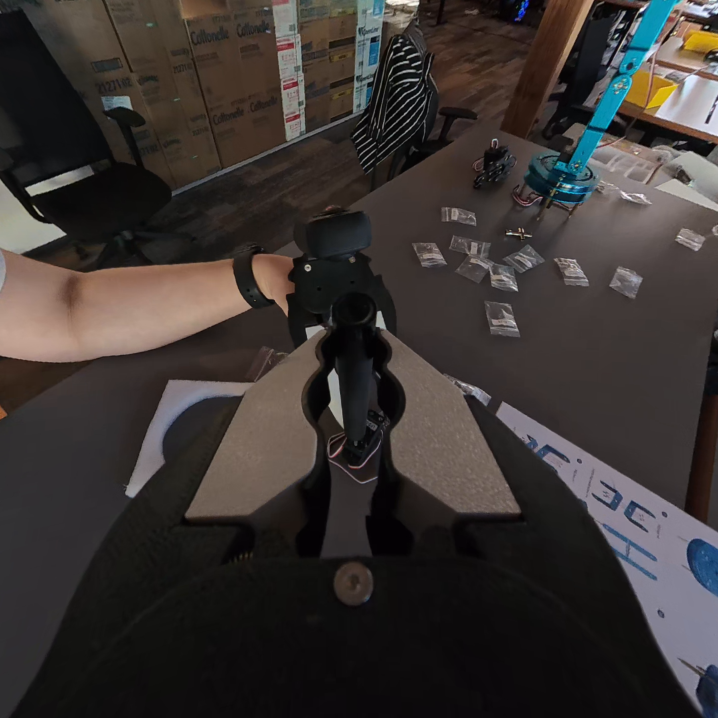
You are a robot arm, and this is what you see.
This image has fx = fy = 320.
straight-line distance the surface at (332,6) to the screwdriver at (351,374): 369 cm
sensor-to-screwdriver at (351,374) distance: 14 cm
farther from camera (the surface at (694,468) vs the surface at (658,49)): the surface at (658,49)
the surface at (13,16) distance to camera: 133 cm
